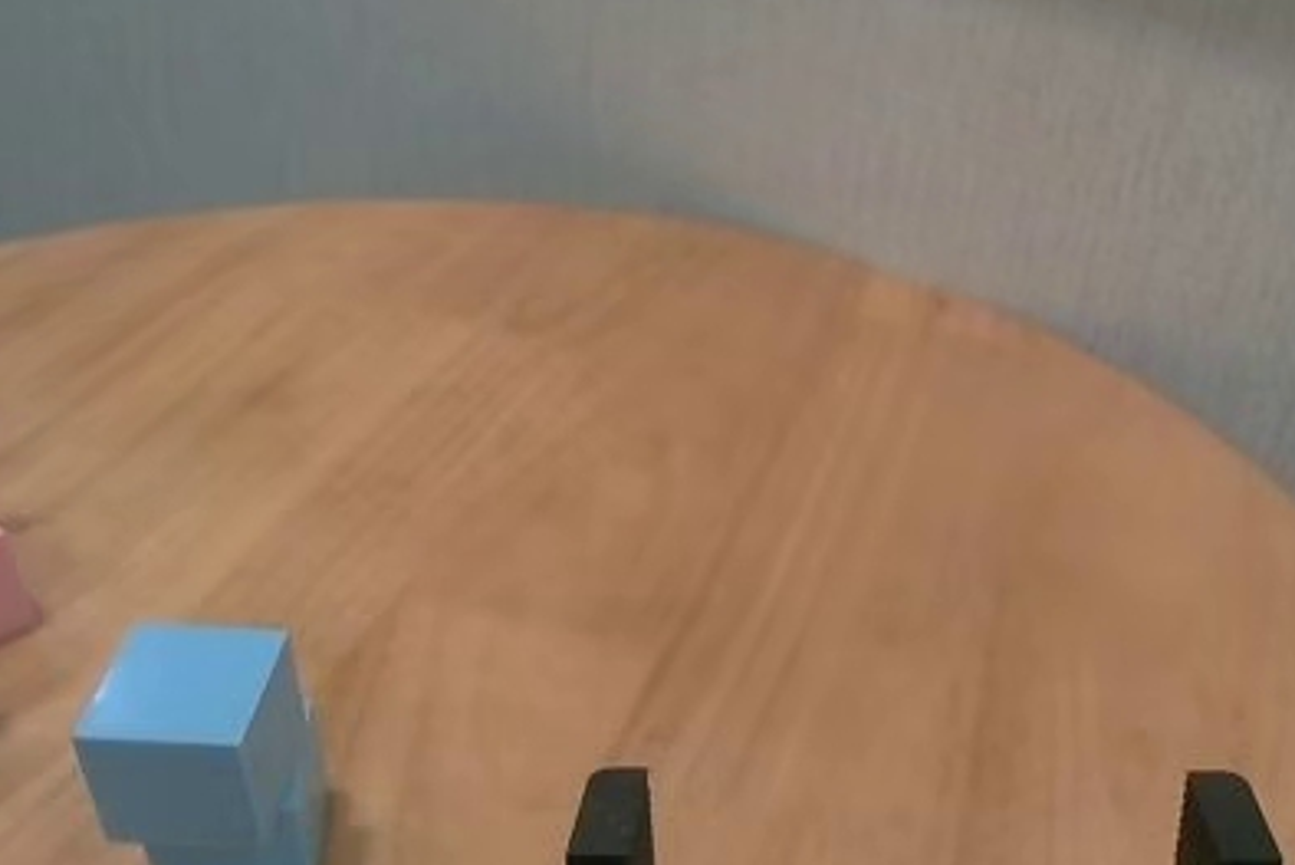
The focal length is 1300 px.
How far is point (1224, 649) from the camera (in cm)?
36.4
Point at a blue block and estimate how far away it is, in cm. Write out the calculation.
Position in the image: (192, 735)
Edges: (77, 736), (310, 736)
Size in pixels = 310 - 77 = 233 px
True size ≈ 4.5 cm
Distance from the camera = focal length · true size / size in pixels = 1300 · 4.5 / 233 = 25.1 cm
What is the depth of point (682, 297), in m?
0.499
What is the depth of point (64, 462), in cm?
38.6
